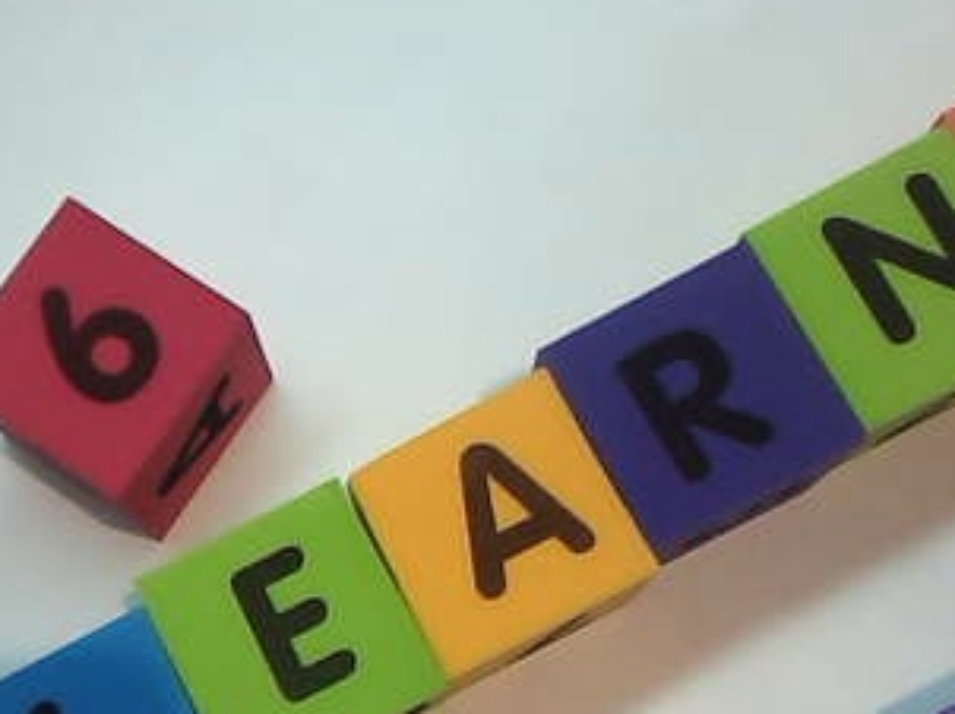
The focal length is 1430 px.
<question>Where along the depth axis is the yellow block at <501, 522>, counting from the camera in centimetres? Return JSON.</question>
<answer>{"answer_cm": 29.8}</answer>
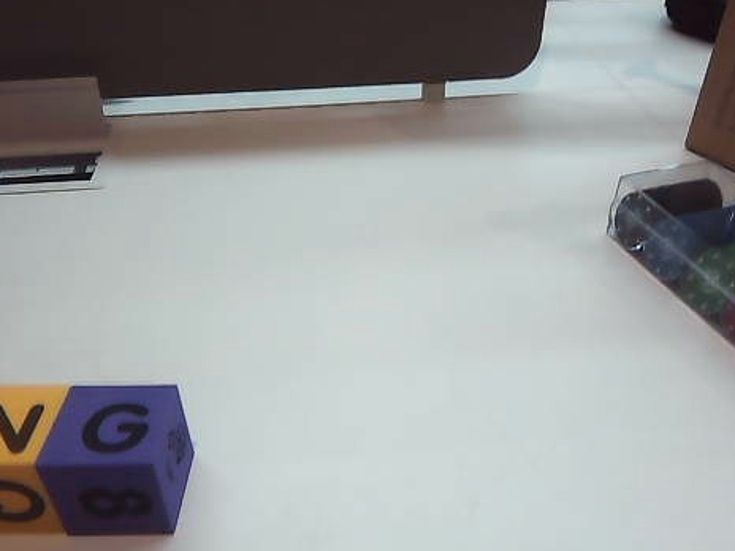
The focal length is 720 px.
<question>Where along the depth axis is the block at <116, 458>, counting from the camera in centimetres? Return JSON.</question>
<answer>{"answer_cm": 31.5}</answer>
